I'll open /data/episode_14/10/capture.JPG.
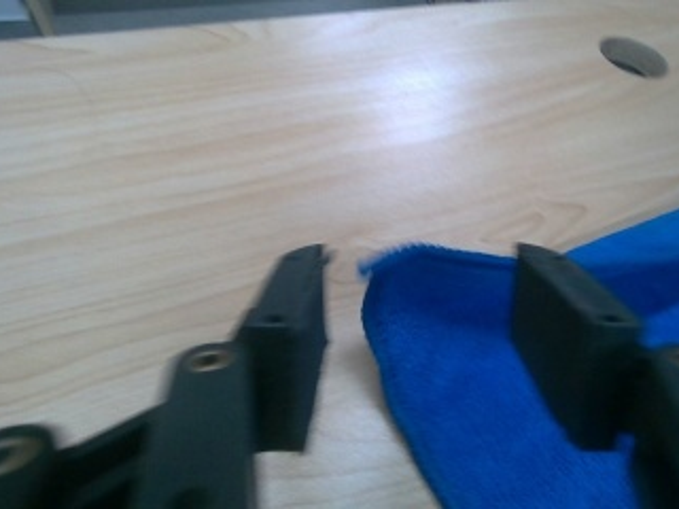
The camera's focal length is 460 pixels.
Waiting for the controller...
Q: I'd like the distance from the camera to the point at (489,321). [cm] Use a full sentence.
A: Relative to the camera, the point at (489,321) sits at a depth of 16.6 centimetres.
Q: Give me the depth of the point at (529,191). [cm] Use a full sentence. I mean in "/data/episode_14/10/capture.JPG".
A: The camera sees the point at (529,191) at a depth of 21.6 centimetres.
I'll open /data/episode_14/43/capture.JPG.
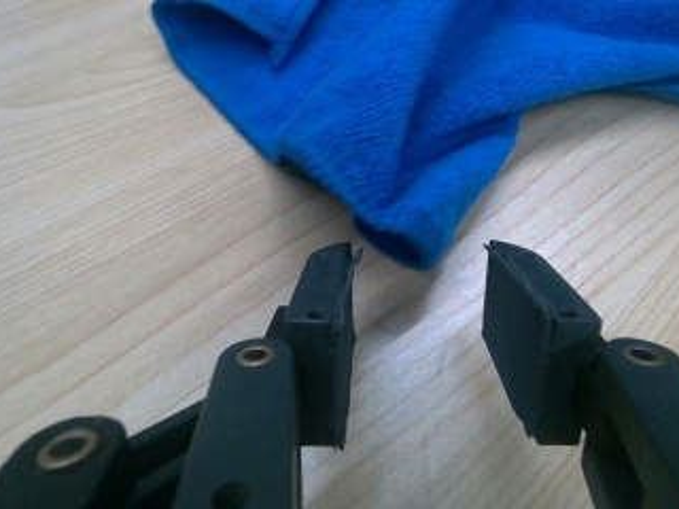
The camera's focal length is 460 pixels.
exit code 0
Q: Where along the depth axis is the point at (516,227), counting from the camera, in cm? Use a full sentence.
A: In camera coordinates, the point at (516,227) has a depth of 13.4 centimetres.
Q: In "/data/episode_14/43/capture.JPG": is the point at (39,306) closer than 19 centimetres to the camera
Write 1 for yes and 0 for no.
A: 1
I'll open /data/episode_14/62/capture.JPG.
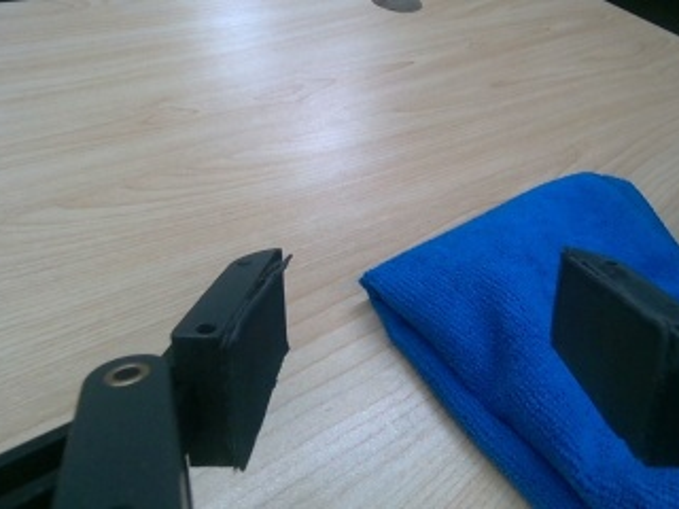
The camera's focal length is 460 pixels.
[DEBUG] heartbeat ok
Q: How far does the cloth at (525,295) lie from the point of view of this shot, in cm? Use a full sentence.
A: The cloth at (525,295) has a depth from the camera of 17.1 centimetres.
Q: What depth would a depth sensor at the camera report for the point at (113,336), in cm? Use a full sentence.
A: In camera coordinates, the point at (113,336) has a depth of 18.3 centimetres.
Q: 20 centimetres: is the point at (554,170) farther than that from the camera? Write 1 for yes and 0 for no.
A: 1
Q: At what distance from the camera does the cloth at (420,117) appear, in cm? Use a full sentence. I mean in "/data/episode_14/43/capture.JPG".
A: The distance between the lens and the cloth at (420,117) is 13.9 centimetres.
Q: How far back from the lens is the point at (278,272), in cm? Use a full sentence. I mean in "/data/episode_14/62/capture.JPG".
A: Relative to the camera, the point at (278,272) sits at a depth of 9.7 centimetres.
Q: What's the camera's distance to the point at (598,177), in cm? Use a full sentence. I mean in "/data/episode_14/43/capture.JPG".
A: Measured from the camera, the point at (598,177) is 14.1 centimetres away.
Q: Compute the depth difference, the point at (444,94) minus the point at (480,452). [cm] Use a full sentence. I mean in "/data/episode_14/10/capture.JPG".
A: Measured from the camera, the point at (444,94) sits behind the point at (480,452) by 11.6 centimetres.
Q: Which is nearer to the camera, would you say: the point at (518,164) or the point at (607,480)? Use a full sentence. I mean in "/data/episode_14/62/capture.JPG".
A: In the depth comparison of the point at (518,164) and the point at (607,480), the closer one is the point at (607,480).
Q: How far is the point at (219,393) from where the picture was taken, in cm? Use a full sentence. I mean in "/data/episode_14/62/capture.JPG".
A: Seen from the camera, the point at (219,393) lies at a depth of 7.1 centimetres.
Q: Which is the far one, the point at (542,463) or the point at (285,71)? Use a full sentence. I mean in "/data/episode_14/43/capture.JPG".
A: For the point at (542,463) versus the point at (285,71), the deeper object is the point at (285,71).
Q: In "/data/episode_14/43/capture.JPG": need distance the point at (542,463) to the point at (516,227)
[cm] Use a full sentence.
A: The point at (542,463) and the point at (516,227) sit about 6.5 centimetres from each other.
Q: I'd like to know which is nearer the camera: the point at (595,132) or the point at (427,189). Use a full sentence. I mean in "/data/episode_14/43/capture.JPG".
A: Of the point at (595,132) and the point at (427,189), nearest the camera position is the point at (427,189).
